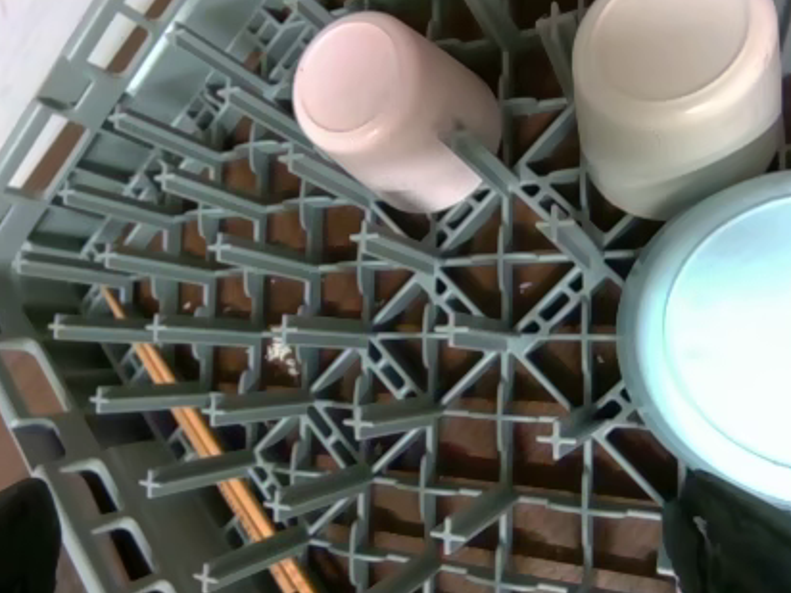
<question>How far is it, along the gripper's heading, from the fingertips to the grey rack near [187, 179], in cm? Answer in JSON.</question>
<answer>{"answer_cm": 27.5}</answer>
<question>Are the gripper fingertips closer than 8 centimetres to the white cup near [386, 94]? Answer in JSON.</question>
<answer>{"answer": false}</answer>
<question>How far do the fingertips need to slide left or right to match up with the grey rack near [187, 179], in cm? Answer in JSON. Use signs: + is right.</question>
<answer>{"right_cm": -9.5}</answer>
